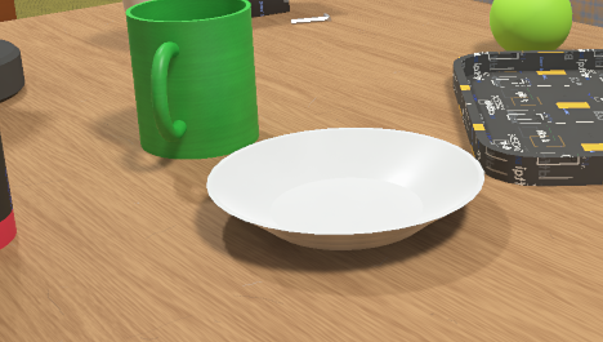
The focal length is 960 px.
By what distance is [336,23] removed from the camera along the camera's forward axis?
98.9 cm

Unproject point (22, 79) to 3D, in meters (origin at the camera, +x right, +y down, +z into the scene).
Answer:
(-0.232, -0.076, 0.807)

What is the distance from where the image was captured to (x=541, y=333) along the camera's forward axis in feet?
1.390

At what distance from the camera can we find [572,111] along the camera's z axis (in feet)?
2.267

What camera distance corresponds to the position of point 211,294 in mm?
472

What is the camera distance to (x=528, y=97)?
726mm

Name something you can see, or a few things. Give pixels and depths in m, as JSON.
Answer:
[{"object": "plate", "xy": [345, 185], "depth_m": 0.581}]

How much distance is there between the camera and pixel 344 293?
0.467 m

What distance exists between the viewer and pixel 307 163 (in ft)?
1.962

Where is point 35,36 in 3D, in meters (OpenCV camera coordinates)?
(-0.271, -0.137, 0.990)

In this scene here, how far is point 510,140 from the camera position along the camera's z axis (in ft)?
2.108

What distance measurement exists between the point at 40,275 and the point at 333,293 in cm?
15.3
